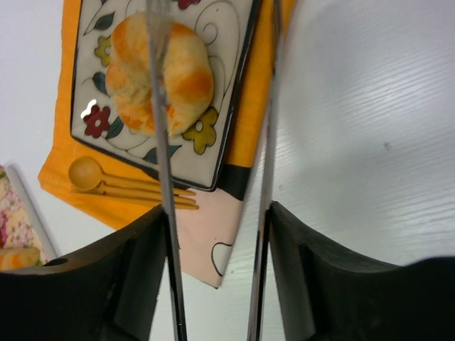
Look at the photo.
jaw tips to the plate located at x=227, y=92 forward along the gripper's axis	13.0 cm
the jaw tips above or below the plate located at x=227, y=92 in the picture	below
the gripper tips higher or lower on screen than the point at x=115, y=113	lower
